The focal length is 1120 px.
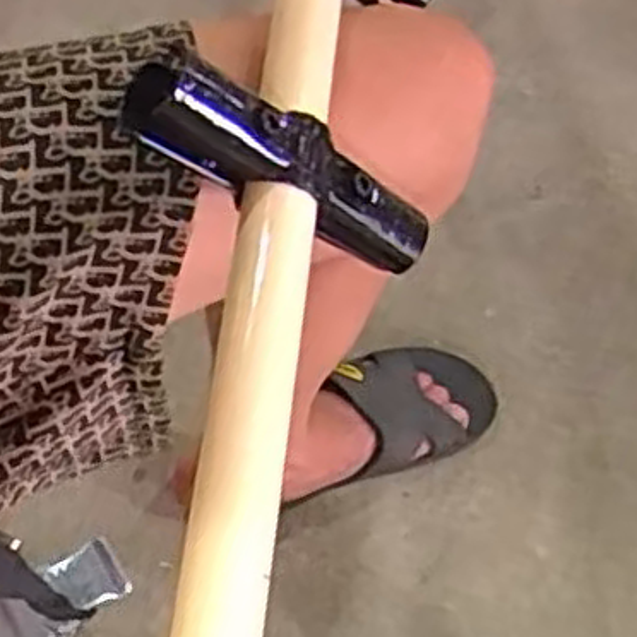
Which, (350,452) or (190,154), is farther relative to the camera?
(350,452)

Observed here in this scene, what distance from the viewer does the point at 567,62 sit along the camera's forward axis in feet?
3.79

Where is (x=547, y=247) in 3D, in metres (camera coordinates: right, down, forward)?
(0.204, -0.066, 1.036)

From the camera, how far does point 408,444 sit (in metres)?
0.90

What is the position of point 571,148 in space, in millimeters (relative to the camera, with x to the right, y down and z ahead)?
(241, -166, 1099)

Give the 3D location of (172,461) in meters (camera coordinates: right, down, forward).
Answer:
(-0.115, 0.111, 0.880)

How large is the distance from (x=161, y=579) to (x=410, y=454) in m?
0.21

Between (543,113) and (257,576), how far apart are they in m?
0.85

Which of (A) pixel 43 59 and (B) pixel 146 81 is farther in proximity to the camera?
(A) pixel 43 59

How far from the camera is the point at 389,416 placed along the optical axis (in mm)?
893

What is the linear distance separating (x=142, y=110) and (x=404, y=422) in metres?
0.56

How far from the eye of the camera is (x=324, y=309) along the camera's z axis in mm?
573

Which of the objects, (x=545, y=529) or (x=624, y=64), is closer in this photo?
(x=545, y=529)

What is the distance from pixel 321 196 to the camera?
0.41 m

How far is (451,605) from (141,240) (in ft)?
1.76

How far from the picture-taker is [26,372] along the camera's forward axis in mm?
462

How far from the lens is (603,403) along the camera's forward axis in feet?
3.19

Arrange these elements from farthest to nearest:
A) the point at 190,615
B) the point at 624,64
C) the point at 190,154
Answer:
the point at 624,64 > the point at 190,154 > the point at 190,615

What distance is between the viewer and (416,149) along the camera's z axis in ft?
1.58

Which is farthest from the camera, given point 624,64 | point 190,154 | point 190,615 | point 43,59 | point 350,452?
point 624,64

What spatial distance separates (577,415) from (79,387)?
584mm

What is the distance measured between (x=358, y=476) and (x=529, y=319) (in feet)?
0.73

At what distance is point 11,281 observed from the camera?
42.4 cm
